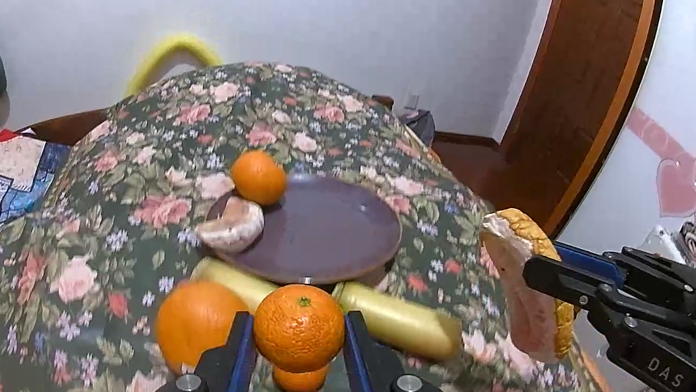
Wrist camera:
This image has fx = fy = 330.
Q1. Which object, the large orange near column 298, row 324 or the small orange near column 260, row 179, has the smaller real-world dimensions?
A1. The large orange.

Q2. In the frame, is the peeled pomelo segment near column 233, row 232 to the right or to the left of the rose-printed cloth near column 53, row 304?
A2. Right.

Q3. The small orange near column 260, row 179: which way does the rose-printed cloth near column 53, row 304 have to move to get there, right or left?
A3. Right.

Q4. in the frame, does the rose-printed cloth near column 53, row 304 sit left or right of the large orange near column 298, row 324?
A4. Left.

